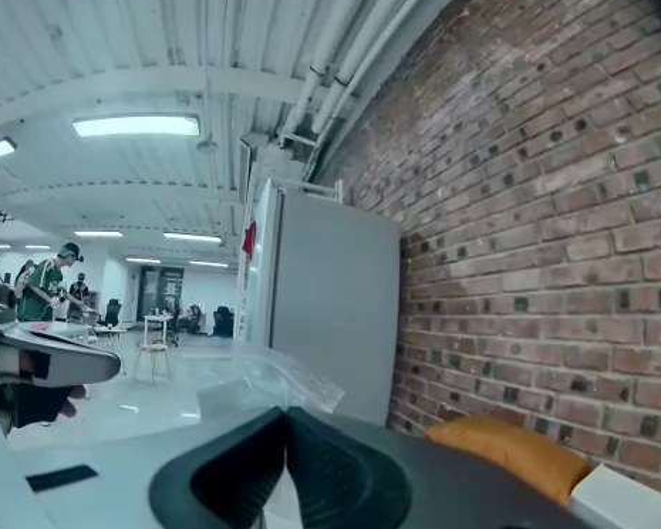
distance camera to the spot at 402,344 = 0.85 m
depth reading for the spot at 273,113 = 1.85 m
real distance the spot at 162,233 to the spot at 397,273 = 4.55 m
excess range of the spot at 226,117 relative to the spot at 397,273 = 0.95 m
